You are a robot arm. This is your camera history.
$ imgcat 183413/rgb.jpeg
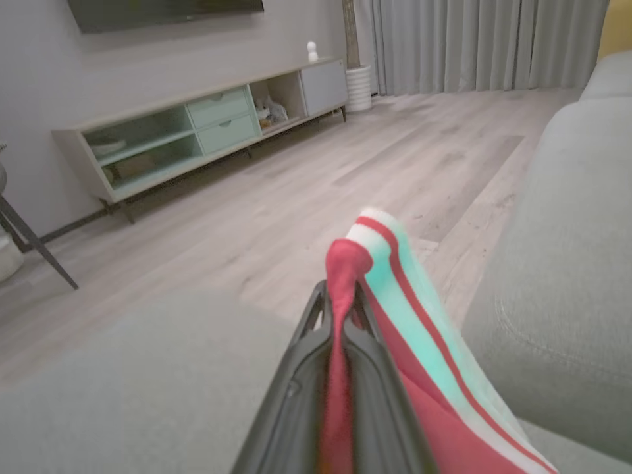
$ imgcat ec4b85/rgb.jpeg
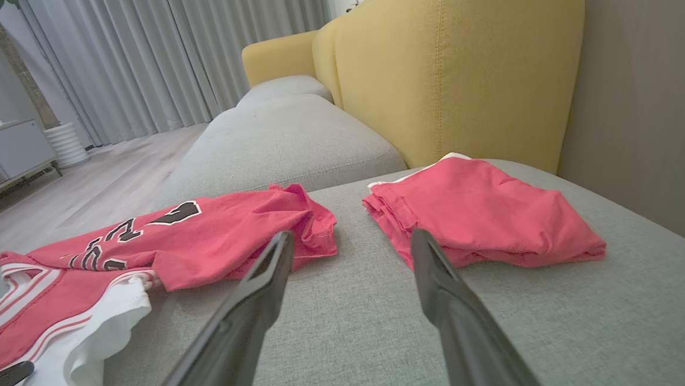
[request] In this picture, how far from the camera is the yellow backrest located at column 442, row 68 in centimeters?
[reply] 51 cm
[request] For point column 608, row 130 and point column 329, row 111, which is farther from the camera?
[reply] point column 329, row 111
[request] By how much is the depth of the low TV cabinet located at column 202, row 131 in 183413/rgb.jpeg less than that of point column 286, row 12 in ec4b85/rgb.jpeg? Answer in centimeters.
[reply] 122 cm
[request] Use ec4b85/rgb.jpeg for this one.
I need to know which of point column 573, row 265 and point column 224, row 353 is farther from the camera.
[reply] point column 573, row 265
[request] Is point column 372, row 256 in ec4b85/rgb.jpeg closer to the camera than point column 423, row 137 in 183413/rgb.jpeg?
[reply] yes
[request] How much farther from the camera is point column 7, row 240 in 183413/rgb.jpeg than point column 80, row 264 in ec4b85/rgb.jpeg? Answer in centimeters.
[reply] 121 cm
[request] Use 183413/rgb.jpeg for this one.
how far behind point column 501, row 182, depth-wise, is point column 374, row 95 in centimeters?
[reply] 225 cm
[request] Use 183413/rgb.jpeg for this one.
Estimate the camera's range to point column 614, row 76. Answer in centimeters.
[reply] 122 cm
